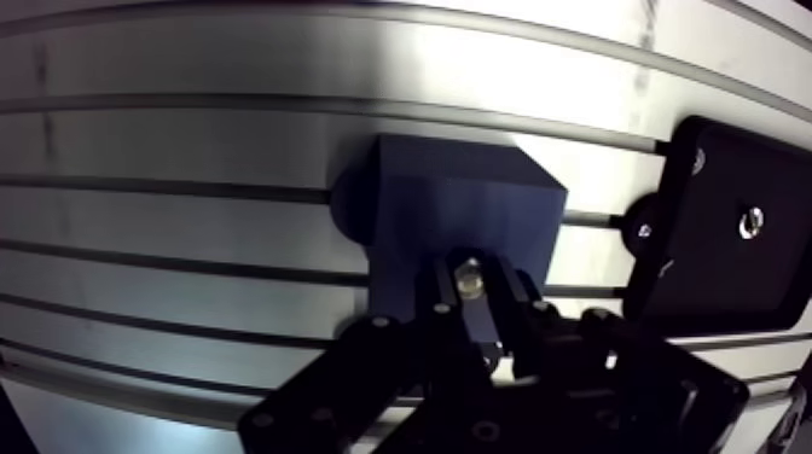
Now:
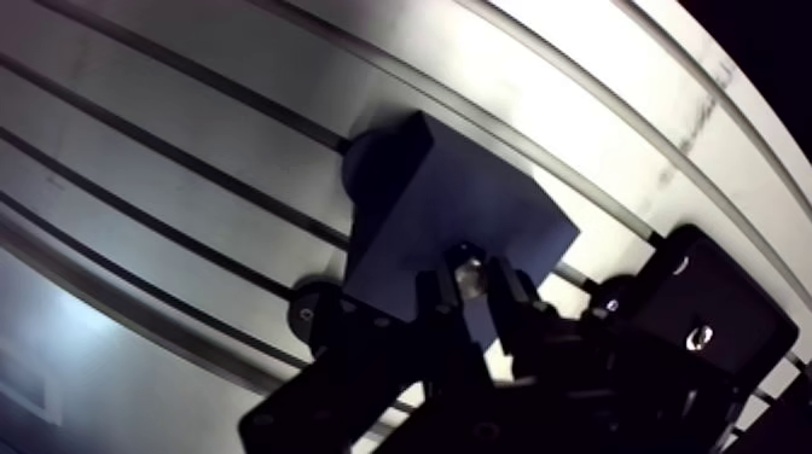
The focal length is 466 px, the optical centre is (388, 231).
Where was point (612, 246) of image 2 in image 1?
[620, 174]
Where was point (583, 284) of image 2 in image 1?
[608, 221]
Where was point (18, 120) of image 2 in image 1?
[39, 288]
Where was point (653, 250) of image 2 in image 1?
[663, 159]
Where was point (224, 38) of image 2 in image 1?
[170, 147]
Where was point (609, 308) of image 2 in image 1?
[641, 237]
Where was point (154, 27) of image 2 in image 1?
[109, 164]
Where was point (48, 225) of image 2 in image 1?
[106, 365]
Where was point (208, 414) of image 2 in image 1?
out of view
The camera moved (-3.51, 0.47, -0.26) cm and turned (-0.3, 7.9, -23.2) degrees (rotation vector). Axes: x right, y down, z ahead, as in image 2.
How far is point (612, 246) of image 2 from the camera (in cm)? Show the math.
In image 1: (620, 174)
Lens distortion: too large to triangulate
Depth ≈ 26.6 cm
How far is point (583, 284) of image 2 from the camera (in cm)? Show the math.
In image 1: (608, 221)
Lens distortion: too large to triangulate
Depth ≈ 28.6 cm
